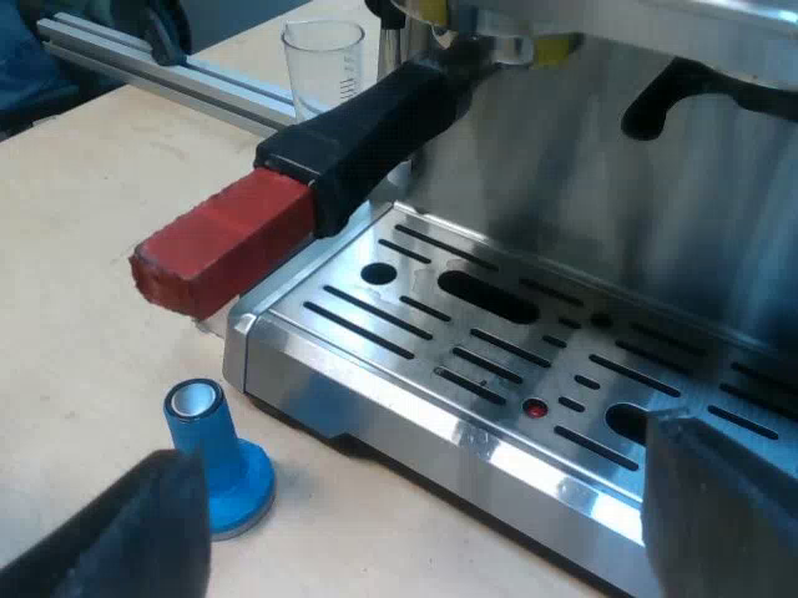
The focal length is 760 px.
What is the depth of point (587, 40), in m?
0.325
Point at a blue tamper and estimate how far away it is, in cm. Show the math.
Pixel: (240, 474)
Endpoints: (192, 380), (251, 525)
Span in pixels = sqrt((251 - 192)**2 + (525 - 380)**2) = 157 px
True span ~ 7.3 cm
Depth = focal length * true span / span in pixels = 760 * 7.3 / 157 = 35.3 cm
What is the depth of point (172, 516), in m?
0.094
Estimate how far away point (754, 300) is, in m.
0.348
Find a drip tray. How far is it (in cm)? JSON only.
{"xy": [464, 330], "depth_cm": 36.6}
